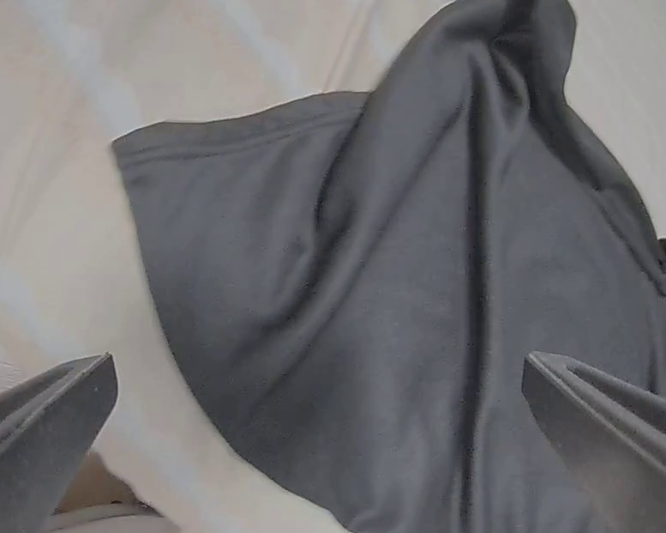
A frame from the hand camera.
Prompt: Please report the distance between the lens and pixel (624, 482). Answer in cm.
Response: 6.6 cm

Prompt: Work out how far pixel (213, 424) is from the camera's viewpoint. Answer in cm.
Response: 16.3 cm

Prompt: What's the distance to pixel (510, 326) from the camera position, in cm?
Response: 24.5 cm

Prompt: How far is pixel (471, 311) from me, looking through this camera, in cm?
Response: 23.0 cm

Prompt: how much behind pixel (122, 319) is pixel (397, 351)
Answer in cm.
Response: 5.0 cm

